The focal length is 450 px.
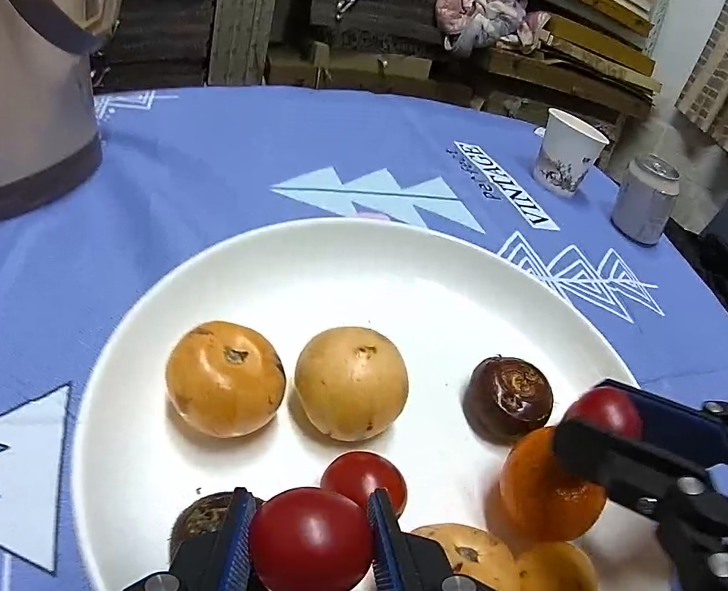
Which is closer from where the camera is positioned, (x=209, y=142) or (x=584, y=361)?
(x=584, y=361)

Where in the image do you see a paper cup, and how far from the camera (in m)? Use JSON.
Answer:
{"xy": [570, 151], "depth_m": 0.431}

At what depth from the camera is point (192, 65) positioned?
1105 millimetres

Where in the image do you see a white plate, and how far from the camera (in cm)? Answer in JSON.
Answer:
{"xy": [384, 268], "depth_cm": 24.9}

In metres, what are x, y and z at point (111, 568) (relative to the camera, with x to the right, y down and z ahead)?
(-0.073, 0.077, 0.098)

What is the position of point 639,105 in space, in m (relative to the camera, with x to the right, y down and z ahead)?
(1.002, -0.738, 1.315)

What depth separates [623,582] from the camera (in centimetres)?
14.0

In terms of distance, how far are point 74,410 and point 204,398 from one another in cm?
7.8

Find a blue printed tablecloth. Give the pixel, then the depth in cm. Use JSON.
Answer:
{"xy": [198, 180], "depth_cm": 32.8}

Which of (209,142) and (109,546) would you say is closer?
(109,546)

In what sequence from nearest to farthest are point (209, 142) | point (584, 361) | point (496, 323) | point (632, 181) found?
point (584, 361) → point (496, 323) → point (209, 142) → point (632, 181)

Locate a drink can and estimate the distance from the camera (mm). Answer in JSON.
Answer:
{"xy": [646, 200], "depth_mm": 405}

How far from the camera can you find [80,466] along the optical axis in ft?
0.380

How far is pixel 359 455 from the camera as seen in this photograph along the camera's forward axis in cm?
14.6

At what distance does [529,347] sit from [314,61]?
3.972ft

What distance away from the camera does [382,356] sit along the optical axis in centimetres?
17.0

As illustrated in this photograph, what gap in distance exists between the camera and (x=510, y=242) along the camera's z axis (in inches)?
13.80

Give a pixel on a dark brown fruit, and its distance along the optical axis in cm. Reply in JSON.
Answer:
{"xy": [512, 398], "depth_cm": 18.6}

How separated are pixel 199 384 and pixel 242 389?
1.5 cm

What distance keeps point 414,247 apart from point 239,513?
18.5 cm

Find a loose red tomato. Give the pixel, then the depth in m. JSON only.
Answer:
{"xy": [362, 480], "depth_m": 0.139}

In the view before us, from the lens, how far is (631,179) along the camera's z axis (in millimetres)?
414

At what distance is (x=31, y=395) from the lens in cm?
16.6
